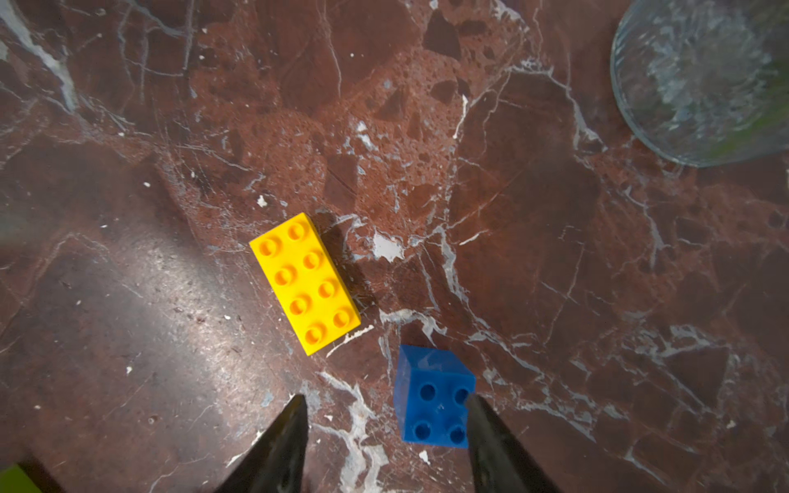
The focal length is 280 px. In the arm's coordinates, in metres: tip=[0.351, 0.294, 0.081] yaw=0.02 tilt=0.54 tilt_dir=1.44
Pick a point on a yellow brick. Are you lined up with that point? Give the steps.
Yellow brick: at (291, 254)
Spot straight below the gripper: (377, 348)
Error right in the image ≈ -0.046 m
Error up in the image ≈ 0.051 m
Image right, in the arm's axes = (cos(yaw), sin(yaw)) = (cos(0.02), sin(0.02)) = (1.000, 0.020)
Image up, in the arm's axes = (-sin(yaw), cos(yaw)) = (-0.020, 1.000)
Move = error right · image right + error up · image up = -0.046 · (1.000, 0.020) + 0.051 · (-0.020, 1.000) = (-0.047, 0.050) m
New position = tip + move = (0.351, 0.294) + (-0.047, 0.050) = (0.304, 0.344) m
Distance to move = √((-0.047)² + 0.050²) = 0.069 m
Lined up (within 0.02 m)? 0.069 ≥ 0.02, so no
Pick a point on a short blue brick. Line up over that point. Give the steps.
Short blue brick: at (434, 382)
Spot straight below the gripper: (377, 348)
Error right in the image ≈ 0.025 m
Error up in the image ≈ -0.005 m
Image right, in the arm's axes = (cos(yaw), sin(yaw)) = (cos(0.02), sin(0.02)) = (1.000, 0.020)
Image up, in the arm's axes = (-sin(yaw), cos(yaw)) = (-0.020, 1.000)
Move = error right · image right + error up · image up = 0.025 · (1.000, 0.020) + (-0.005) · (-0.020, 1.000) = (0.025, -0.005) m
New position = tip + move = (0.351, 0.294) + (0.025, -0.005) = (0.376, 0.289) m
Distance to move = √(0.025² + (-0.005)²) = 0.025 m
Lined up already (within 0.02 m)? 0.025 ≥ 0.02, so no
